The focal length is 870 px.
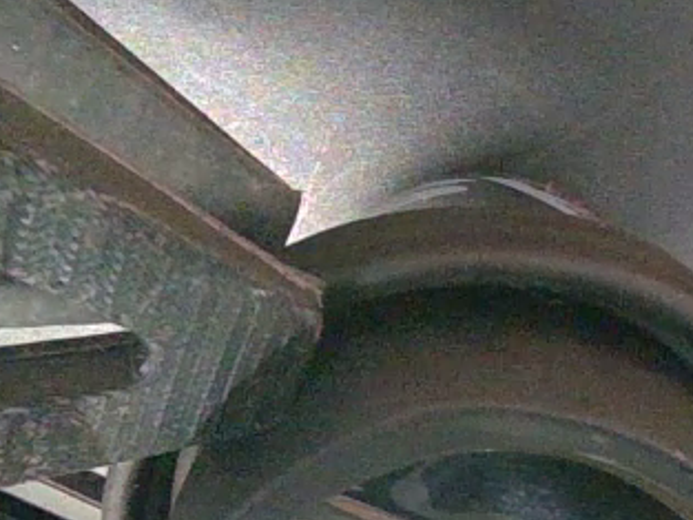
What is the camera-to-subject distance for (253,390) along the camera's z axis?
0.082 metres

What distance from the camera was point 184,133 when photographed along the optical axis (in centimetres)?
9.5

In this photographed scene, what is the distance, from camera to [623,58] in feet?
0.539

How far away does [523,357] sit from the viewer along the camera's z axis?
8.1cm

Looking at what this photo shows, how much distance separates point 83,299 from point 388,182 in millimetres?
114

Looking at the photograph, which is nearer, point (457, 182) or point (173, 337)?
point (173, 337)

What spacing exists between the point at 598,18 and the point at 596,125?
2.0cm

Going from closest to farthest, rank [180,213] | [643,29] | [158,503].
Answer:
[180,213]
[158,503]
[643,29]

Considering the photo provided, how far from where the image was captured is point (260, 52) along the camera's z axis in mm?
175

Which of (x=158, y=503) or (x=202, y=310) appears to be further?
(x=158, y=503)

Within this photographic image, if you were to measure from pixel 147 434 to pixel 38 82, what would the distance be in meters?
0.037

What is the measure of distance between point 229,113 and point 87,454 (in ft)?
0.366

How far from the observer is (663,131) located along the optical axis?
16.7 cm

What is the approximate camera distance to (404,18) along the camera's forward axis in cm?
16.9

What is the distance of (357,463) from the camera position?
78 millimetres

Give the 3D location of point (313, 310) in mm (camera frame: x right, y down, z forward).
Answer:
(-3, 5, 81)

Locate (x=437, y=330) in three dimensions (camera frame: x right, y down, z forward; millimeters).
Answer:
(9, 7, 85)

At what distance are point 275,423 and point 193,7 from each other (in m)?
0.113

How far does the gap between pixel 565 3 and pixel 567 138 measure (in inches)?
0.99

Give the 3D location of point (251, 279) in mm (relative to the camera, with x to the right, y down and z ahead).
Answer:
(-8, 2, 76)

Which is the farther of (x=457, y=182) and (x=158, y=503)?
(x=457, y=182)

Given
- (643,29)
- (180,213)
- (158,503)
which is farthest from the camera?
(643,29)

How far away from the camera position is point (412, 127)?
17.5cm
